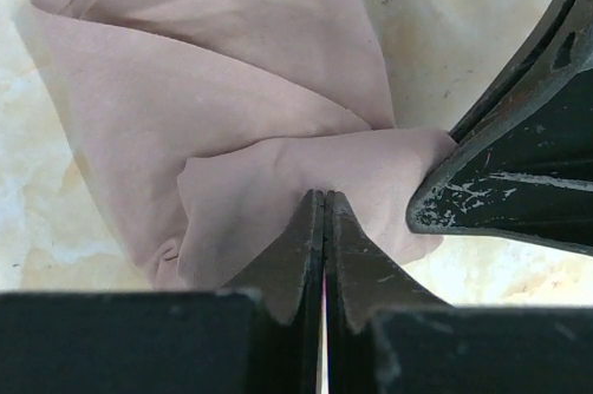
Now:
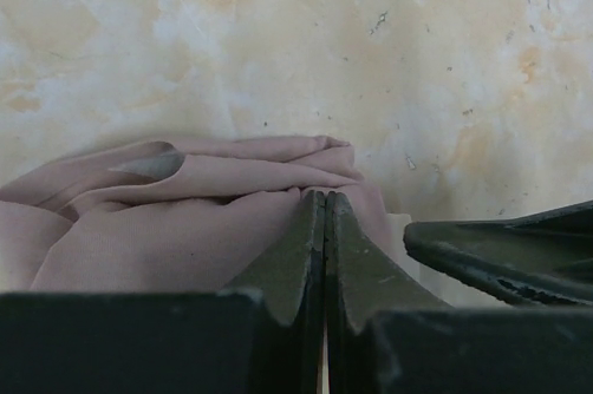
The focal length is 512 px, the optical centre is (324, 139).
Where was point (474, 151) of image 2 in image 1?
[403, 39]
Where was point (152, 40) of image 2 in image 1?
[33, 0]
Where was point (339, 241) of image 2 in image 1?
on the gripper
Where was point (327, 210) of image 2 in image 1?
on the gripper
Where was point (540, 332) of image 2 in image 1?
on the gripper
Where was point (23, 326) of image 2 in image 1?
on the gripper
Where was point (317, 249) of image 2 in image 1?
on the gripper
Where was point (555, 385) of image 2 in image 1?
on the gripper
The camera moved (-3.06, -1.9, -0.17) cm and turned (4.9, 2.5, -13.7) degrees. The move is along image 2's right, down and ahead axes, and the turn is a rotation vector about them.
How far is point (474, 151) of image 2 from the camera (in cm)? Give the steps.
Match in image 1: (403, 39)
Lens distortion: small
Corrected for the turn = (403, 39) rotated by (-4.9, -2.5, 13.7) degrees = (396, 102)
Parallax in x = 396 − 474 = -78 px
Pixels from centre = 396 − 324 = 72 px
Depth = (focal length × move right − pixels from centre × move ahead) / parallax = (512 × (-3.06) − 72 × (-0.17)) / (-78) = (-1566.72 − (-12.24)) / (-78) = -1554.48 / (-78) = 19.9 cm
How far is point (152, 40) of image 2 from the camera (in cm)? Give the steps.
Match in image 1: (33, 0)
Lens distortion: small
Corrected for the turn = (33, 0) rotated by (-4.9, -2.5, 13.7) degrees = (47, -24)
Parallax in x = 47 − 152 = -105 px
Pixels from centre = 47 − 324 = -277 px
Depth = (focal length × move right − pixels from centre × move ahead) / parallax = (512 × (-3.06) − (-277) × (-0.17)) / (-105) = (-1566.72 − 47.09) / (-105) = -1613.81 / (-105) = 15.4 cm
